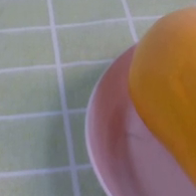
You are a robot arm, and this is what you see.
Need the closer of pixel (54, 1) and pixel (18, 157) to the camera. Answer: Pixel (18, 157)
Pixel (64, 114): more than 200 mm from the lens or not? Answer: Yes
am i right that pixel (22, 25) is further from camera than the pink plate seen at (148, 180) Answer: Yes
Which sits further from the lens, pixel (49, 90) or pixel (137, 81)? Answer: Pixel (49, 90)
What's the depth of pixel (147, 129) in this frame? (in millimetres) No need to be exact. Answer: Approx. 301 mm
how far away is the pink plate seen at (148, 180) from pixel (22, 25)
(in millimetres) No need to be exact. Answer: Approx. 147 mm
